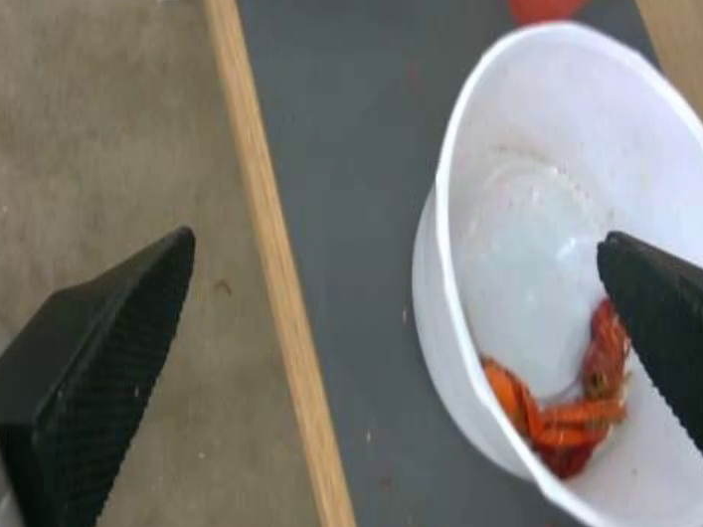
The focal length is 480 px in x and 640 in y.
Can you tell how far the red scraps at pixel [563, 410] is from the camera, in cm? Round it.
34 centimetres
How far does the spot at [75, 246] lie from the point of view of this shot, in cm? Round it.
103 centimetres
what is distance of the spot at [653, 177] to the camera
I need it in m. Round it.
0.34 metres
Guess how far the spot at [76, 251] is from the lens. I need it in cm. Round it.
103 centimetres
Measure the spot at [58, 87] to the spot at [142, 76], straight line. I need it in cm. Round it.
18 centimetres
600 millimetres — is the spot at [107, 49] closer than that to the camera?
no
